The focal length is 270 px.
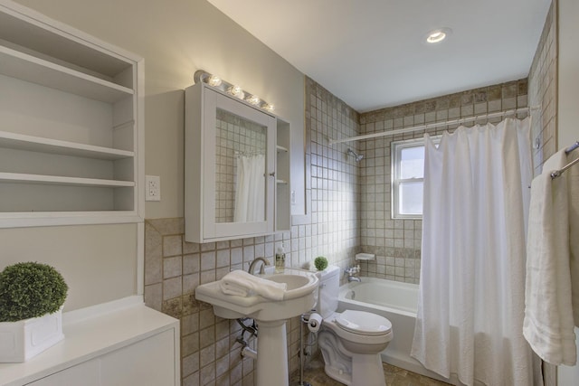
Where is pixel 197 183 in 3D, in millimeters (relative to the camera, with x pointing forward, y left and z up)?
(1333, 450, 44)

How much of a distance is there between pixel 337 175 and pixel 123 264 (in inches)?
84.3

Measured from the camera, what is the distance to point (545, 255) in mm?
896

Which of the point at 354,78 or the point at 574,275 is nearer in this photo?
the point at 574,275

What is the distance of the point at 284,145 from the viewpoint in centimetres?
193

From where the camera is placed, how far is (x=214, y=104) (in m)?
1.40

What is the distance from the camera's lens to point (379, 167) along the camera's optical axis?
3.23 m

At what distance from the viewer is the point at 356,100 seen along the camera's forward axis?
297cm

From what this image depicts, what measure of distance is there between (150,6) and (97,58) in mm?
390

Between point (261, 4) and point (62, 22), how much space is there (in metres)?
0.99

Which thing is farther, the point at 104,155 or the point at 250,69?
the point at 250,69

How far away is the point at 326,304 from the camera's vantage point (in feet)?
7.39

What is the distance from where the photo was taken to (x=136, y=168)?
1.18 meters

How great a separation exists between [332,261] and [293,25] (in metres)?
2.03

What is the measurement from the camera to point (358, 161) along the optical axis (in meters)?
3.30

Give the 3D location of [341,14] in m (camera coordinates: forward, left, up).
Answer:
(1.65, -0.32, 1.08)

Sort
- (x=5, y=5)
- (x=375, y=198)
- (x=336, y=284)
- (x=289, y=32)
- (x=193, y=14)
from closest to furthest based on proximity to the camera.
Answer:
1. (x=5, y=5)
2. (x=193, y=14)
3. (x=289, y=32)
4. (x=336, y=284)
5. (x=375, y=198)

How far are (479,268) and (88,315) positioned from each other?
92.8 inches

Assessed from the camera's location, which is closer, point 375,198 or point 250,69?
point 250,69

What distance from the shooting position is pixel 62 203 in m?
1.04

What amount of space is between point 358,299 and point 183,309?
7.12ft

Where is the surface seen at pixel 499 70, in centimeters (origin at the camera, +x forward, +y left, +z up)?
(232, -180, 104)

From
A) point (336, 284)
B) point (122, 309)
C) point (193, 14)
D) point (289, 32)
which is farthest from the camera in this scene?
point (336, 284)
